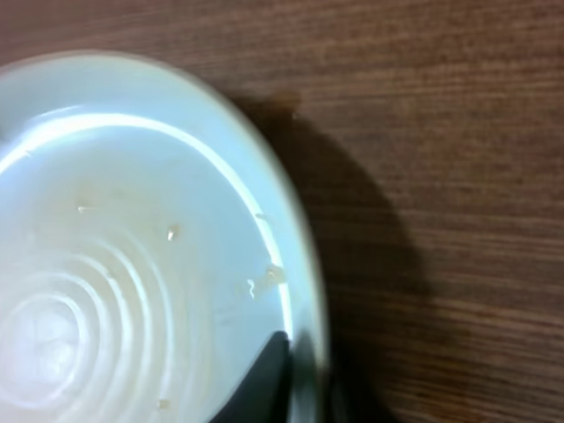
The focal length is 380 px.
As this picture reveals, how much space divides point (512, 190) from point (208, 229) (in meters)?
0.089

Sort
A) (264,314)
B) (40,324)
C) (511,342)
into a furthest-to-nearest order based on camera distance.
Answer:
(40,324) > (264,314) > (511,342)

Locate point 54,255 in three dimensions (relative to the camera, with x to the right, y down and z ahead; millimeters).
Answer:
(-81, 16, 141)

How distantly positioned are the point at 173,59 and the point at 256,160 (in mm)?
57

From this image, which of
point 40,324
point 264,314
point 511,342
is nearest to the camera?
point 511,342

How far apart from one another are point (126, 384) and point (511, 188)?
0.131 metres

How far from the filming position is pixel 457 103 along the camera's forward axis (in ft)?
0.339

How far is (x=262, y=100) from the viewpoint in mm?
127

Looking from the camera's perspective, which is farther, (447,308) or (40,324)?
(40,324)

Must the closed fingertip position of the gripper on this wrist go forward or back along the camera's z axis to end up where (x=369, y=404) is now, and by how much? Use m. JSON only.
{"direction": "back", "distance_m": 0.035}

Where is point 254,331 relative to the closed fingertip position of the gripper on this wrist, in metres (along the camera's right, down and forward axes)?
(-0.014, 0.001, 0.020)

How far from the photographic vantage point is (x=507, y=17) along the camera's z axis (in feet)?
0.329

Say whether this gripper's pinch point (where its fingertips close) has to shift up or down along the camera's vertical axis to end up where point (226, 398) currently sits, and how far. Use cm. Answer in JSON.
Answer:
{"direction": "down", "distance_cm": 2.1}

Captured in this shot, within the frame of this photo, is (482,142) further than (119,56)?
No

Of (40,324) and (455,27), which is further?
(40,324)

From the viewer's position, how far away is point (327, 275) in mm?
113

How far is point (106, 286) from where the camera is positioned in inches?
5.24

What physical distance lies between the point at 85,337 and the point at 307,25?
0.422 feet

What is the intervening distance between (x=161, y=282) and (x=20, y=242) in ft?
0.203

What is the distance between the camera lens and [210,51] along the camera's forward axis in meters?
0.137

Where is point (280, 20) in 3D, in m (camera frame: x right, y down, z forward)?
(0.000, -0.064, 0.128)

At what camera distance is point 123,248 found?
0.132m

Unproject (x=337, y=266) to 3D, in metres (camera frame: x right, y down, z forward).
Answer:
(0.017, 0.016, 0.112)

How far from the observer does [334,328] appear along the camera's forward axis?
0.111m

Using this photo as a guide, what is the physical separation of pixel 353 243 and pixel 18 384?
128mm

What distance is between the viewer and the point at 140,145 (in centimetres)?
13.5

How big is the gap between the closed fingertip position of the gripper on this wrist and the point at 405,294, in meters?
0.032
